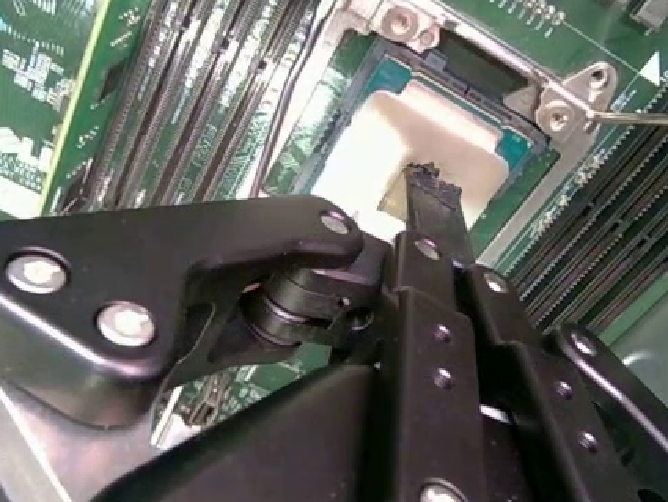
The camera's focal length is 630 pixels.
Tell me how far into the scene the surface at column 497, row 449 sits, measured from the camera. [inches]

3.5

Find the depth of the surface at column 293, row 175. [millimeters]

173

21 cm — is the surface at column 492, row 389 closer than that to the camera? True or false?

True.

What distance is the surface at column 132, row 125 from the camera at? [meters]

0.167

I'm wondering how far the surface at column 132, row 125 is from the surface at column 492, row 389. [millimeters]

117

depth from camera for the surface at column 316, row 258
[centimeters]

11.0

